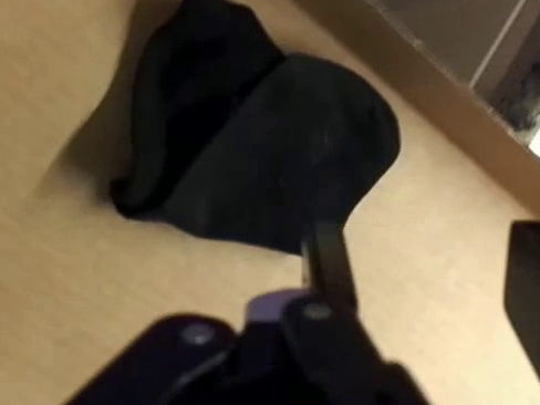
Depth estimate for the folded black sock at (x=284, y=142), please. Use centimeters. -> 34.0 centimeters
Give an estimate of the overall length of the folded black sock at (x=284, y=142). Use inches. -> 4.7 inches
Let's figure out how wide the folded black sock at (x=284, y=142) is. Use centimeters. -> 8.2 centimeters
